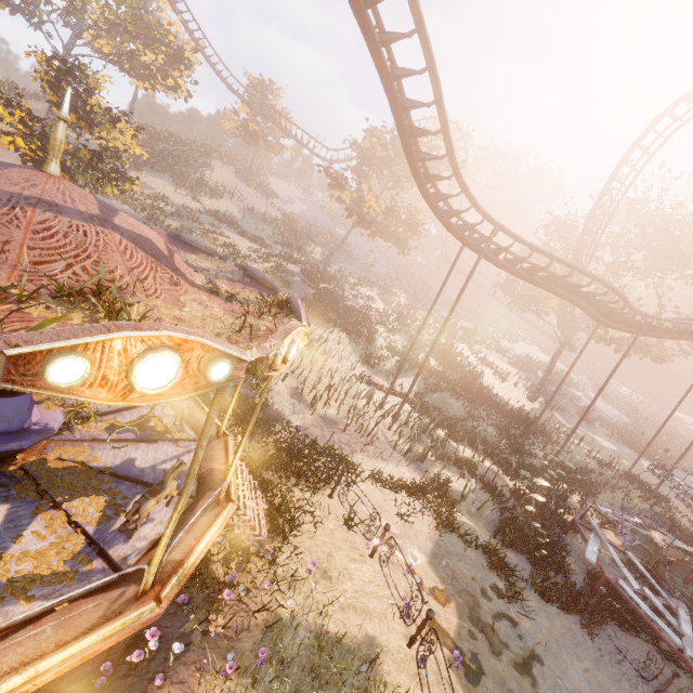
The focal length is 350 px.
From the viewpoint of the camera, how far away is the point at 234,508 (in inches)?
250

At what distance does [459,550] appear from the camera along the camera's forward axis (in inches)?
403

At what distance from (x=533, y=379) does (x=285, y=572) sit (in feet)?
130

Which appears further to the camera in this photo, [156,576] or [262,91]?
[262,91]

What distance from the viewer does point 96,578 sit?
4477mm

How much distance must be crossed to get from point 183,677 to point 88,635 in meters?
2.38

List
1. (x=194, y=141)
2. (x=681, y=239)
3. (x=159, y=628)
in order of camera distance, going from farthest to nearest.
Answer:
(x=194, y=141)
(x=681, y=239)
(x=159, y=628)

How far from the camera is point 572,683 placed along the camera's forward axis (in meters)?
7.69

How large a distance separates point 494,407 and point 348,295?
17.3 m

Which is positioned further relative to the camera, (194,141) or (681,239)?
(194,141)

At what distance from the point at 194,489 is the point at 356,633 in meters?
4.17

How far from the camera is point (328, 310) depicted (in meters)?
27.5

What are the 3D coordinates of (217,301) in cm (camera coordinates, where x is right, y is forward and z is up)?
(-201, 539, 70)

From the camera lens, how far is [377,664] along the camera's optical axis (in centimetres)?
627

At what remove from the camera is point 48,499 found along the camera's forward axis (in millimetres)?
5176

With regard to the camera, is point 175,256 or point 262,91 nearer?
point 175,256

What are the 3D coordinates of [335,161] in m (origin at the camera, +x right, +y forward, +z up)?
(-1.43, 43.53, 23.19)

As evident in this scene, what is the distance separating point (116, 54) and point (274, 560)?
120 ft

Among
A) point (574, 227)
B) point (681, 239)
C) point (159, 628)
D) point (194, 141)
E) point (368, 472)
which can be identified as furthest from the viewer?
point (194, 141)

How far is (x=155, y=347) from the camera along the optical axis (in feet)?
8.70

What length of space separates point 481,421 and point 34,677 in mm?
21917

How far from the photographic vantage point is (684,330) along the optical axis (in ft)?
58.3

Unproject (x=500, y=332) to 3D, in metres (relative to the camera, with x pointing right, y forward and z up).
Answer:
(25.23, 56.66, 2.21)
